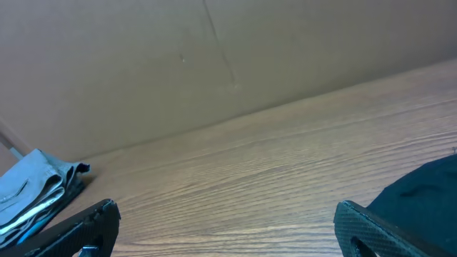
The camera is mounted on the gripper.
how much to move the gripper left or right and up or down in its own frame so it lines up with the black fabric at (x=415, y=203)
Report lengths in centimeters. 20.5 centimetres right / 10.8 centimetres down
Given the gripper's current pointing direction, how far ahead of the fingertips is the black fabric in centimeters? Roughly 12.2 centimetres
